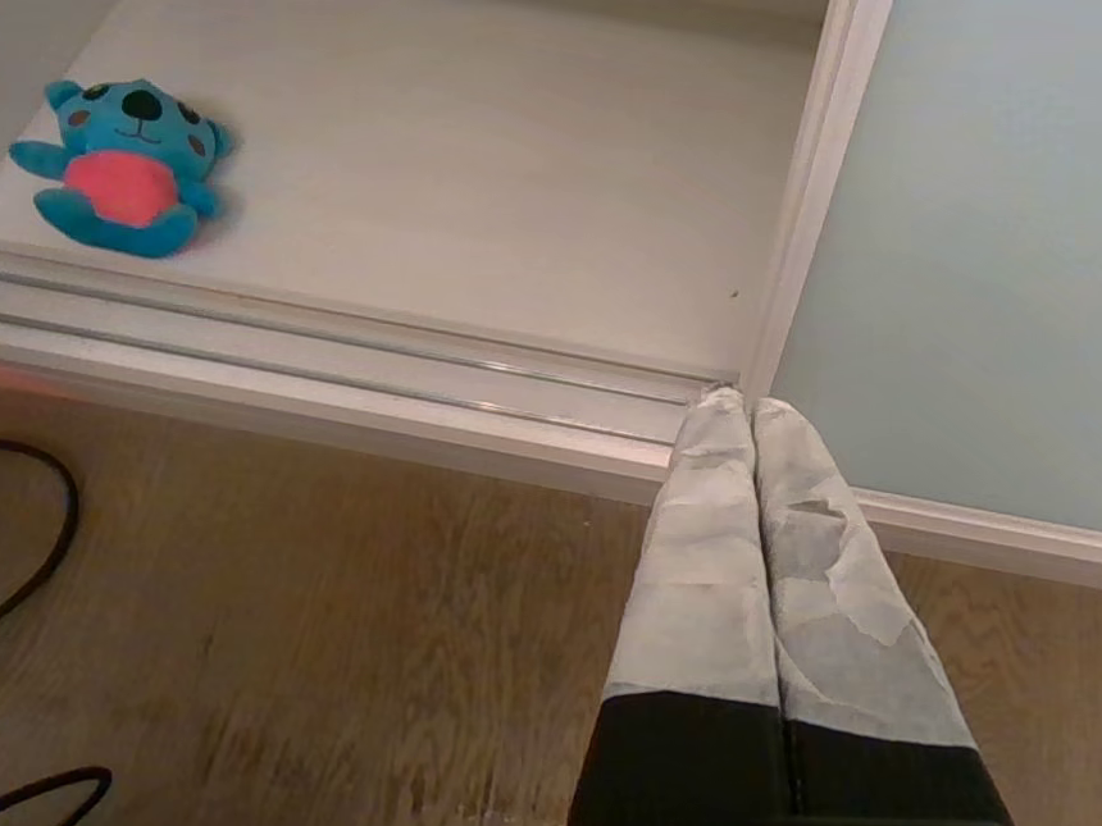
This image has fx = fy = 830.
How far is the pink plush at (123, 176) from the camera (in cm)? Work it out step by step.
Physical size ≈ 6.1 cm
Endpoints: (112, 220), (130, 152)
Size in the image = sqrt((130 - 112)^2 + (220 - 152)^2) = 70 px
Depth = focal length * physical size / size in the image = 830 * 6.1 / 70 = 72.3 cm
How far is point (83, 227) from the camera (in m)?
0.694
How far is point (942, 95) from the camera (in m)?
0.351
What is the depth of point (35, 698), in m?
0.659
